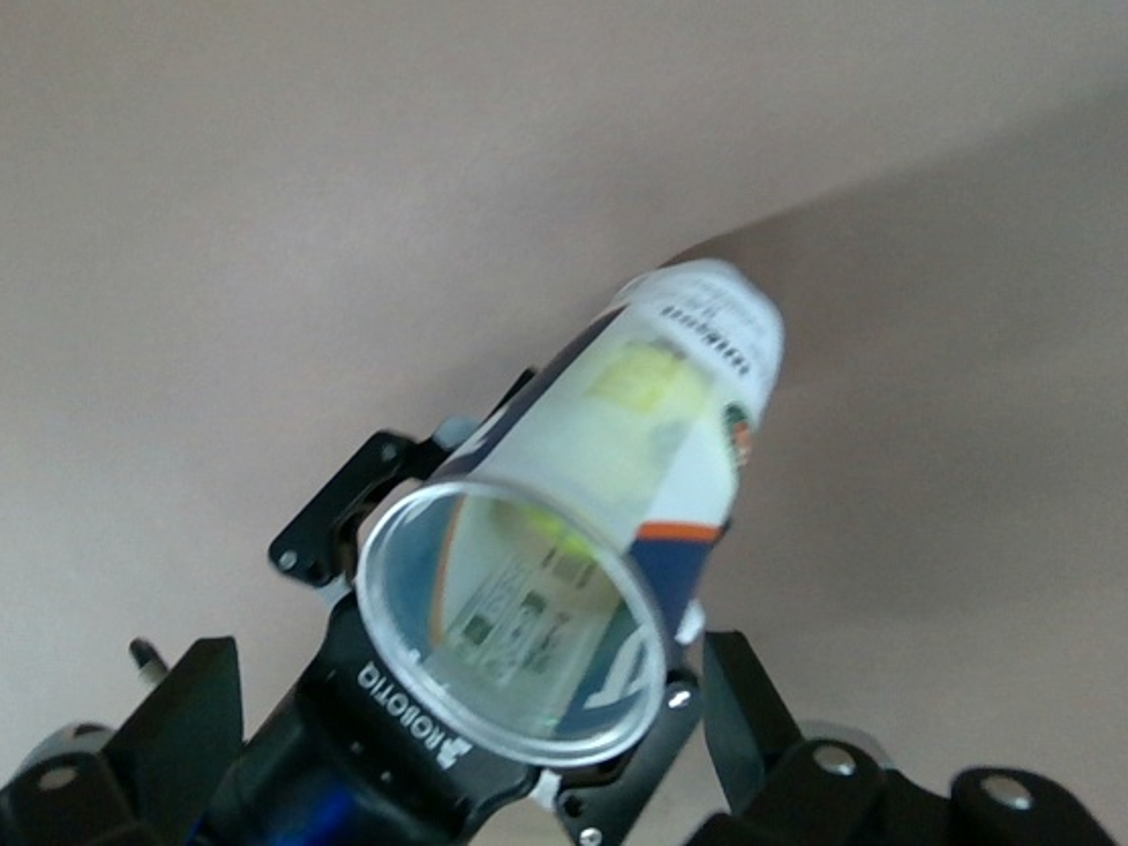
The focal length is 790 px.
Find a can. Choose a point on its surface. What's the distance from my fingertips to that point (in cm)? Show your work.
Where the fingertips would meet: at (473, 647), depth: about 16.4 cm
Can: at (527, 582), depth: about 21.7 cm
Forward = object depth - fingertip depth = 21.7 - 16.4 = 5.3 cm
Right of the fingertips: about 1.1 cm
Down from the fingertips: about 0.1 cm
Distance = sqrt(forward^2 + right^2 + down^2) = sqrt(5.3^2 + 1.1^2 + 0.1^2) = 5.4 cm
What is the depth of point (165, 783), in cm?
11.8
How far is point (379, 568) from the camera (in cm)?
19.6
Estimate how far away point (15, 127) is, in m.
0.48
